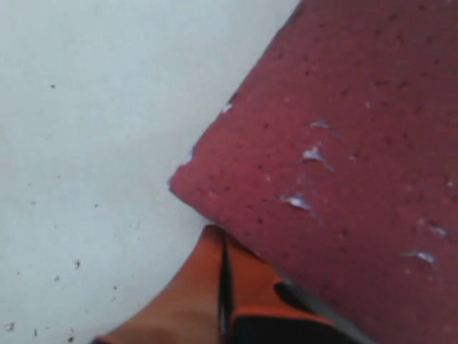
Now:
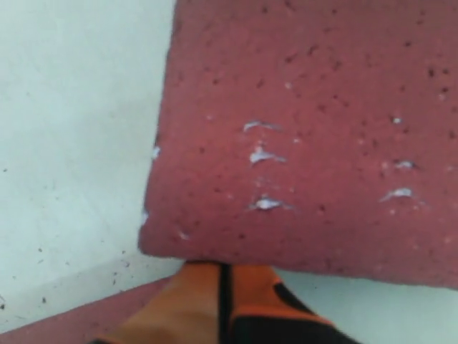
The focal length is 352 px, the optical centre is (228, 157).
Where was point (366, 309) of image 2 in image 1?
out of view
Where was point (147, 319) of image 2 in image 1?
on the gripper
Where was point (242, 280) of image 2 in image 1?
on the gripper
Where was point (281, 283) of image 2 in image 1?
on the gripper
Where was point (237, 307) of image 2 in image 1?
on the gripper
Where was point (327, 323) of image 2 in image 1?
on the gripper
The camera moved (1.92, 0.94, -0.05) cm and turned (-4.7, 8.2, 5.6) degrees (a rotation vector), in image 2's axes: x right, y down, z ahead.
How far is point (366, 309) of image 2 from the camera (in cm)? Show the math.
In image 1: out of view, so can't triangulate
Depth ≈ 16.4 cm
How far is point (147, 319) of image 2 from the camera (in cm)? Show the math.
In image 1: it moves with the camera, so can't triangulate
Depth ≈ 6.5 cm
